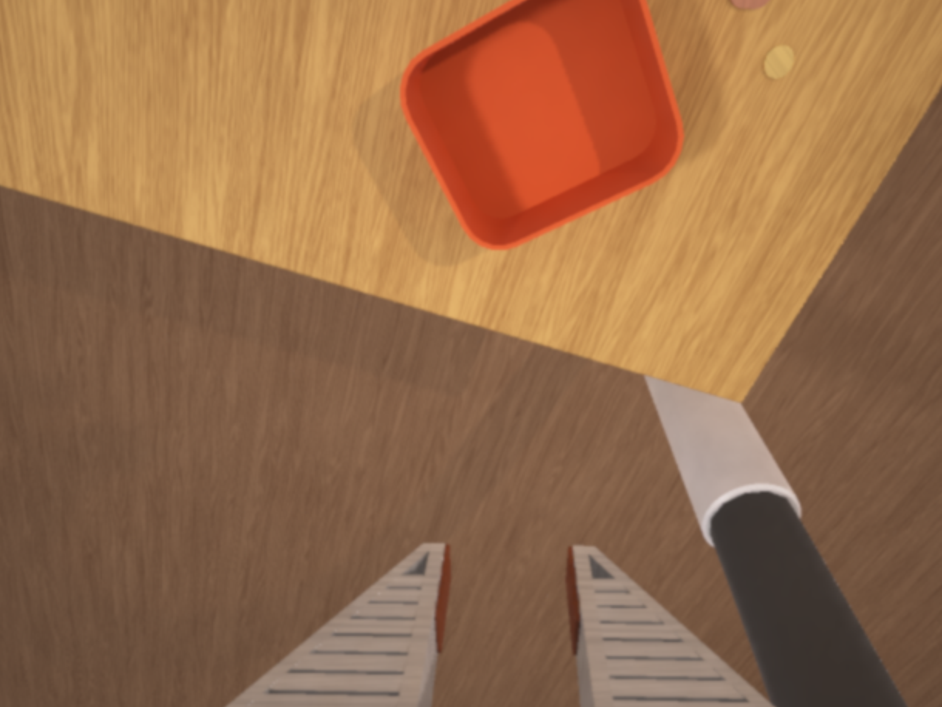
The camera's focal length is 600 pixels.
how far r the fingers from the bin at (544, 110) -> Right now, the bin is 13.5 in from the gripper tips.
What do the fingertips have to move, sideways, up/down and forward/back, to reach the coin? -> My fingers reach the coin once I move 6.4 in to the right, 3.5 in up and 13.3 in forward.
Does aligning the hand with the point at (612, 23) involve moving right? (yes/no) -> yes
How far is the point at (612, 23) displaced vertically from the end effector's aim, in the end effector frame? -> The up/down offset of the point at (612, 23) from the tool axis, in the gripper's frame, is 4.2 in up.
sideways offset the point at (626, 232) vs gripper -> Measured left/right from the fingertips, the point at (626, 232) sits 3.1 in to the right.
